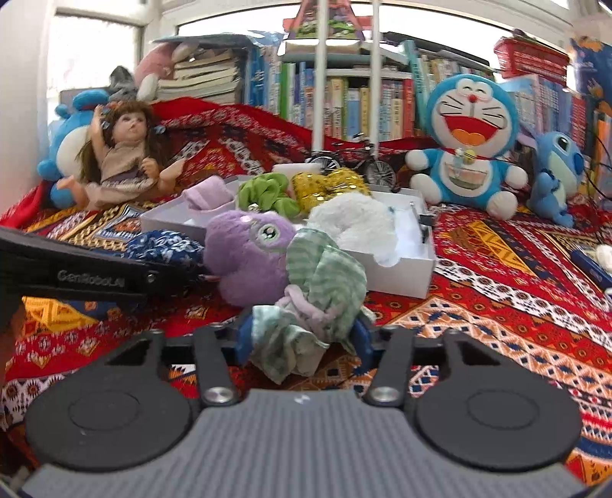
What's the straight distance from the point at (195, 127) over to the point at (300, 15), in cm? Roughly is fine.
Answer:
Straight line: 36 cm.
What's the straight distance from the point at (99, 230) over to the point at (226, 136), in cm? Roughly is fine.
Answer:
Straight line: 31 cm.
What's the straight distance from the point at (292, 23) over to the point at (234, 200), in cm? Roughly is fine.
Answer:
Straight line: 50 cm.
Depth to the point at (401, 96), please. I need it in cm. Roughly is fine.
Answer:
Roughly 51 cm from the viewpoint.
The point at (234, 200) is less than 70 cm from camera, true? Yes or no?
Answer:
Yes.
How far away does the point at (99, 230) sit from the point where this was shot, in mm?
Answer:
I'd estimate 336 mm.
